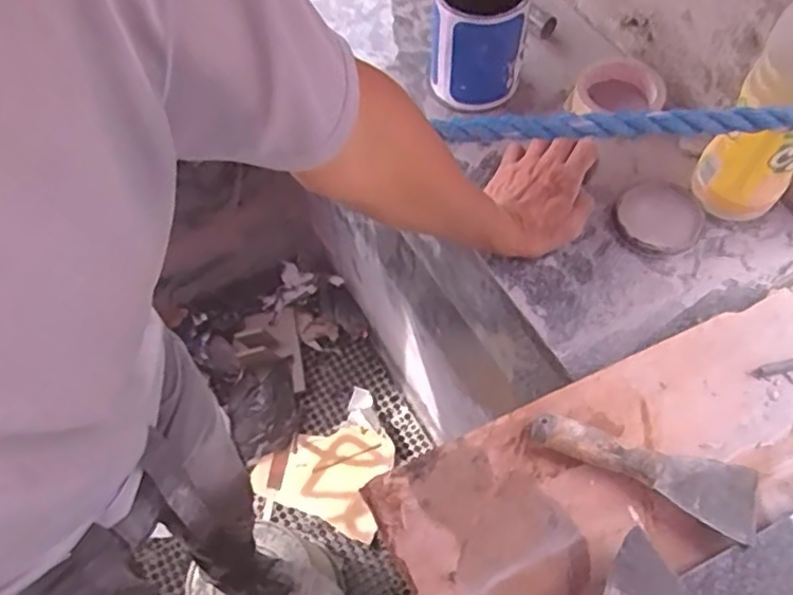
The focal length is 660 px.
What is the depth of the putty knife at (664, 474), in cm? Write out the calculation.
Edges: (533, 419), (756, 529)
Physical span across the line of sight: about 20.1 cm
Span in pixels = sqrt((756 - 533)^2 + (529 - 419)^2) = 249 px
Depth = focal length * physical span / span in pixels = 660 * 20.1 / 249 = 53.3 cm
